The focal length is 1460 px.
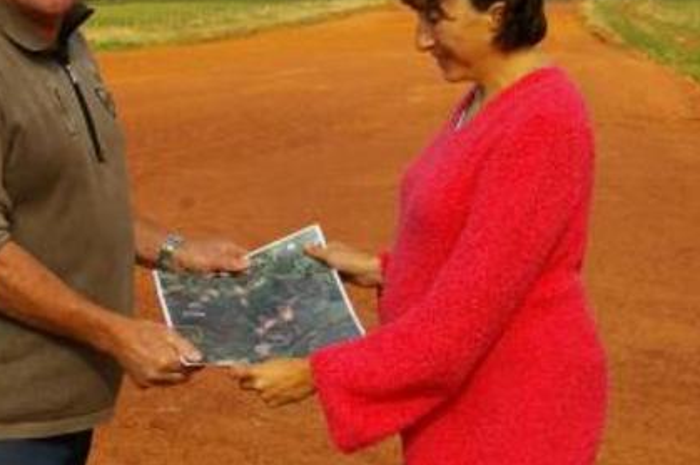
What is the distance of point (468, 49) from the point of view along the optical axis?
2.71m

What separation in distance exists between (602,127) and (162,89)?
9098mm

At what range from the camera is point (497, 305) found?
8.45 ft

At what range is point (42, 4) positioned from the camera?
281 cm

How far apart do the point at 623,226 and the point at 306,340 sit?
9.67 metres

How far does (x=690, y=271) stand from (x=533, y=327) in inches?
334

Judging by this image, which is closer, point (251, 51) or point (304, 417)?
point (304, 417)

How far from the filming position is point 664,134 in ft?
62.4

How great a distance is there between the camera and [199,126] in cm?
1950

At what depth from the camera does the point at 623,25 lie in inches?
2479

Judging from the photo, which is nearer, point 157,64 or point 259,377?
point 259,377

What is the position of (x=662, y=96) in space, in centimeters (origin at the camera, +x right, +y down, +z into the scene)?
(537, -234, 2512)

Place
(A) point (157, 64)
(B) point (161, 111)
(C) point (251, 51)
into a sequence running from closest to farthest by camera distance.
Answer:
1. (B) point (161, 111)
2. (A) point (157, 64)
3. (C) point (251, 51)

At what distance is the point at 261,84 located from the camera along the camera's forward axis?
27.3 m

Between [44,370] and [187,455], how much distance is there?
370 cm

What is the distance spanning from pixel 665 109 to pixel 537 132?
810 inches

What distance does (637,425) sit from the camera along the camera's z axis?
23.5ft

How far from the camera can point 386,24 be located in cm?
6245

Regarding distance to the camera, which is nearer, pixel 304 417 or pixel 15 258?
pixel 15 258

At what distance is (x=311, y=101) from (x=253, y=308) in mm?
20576

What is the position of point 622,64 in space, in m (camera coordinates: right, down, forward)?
(6.47, -3.99, 34.63)

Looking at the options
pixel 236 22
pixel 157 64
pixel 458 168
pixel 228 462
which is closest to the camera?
pixel 458 168

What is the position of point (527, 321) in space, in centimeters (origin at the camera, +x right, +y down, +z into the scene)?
(32, 16, 266)
